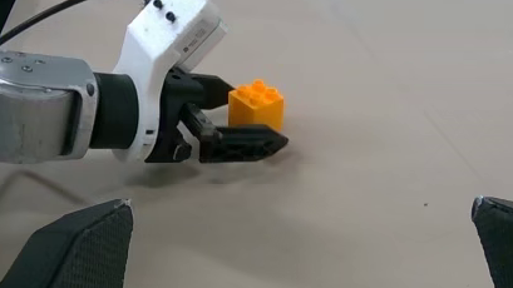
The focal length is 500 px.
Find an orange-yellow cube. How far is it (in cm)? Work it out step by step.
Location: (256, 104)
Opposite edges: (230, 101), (283, 107)
Apparent size = √((283 − 230)² + (107 − 101)²) = 53 px
Real size ≈ 4.0 cm
Distance = focal length × real size / apparent size = 500 × 4.0 / 53 = 37.7 cm
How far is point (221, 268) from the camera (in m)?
0.285
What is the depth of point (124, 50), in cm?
29.5
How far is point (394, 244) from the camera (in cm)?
31.1
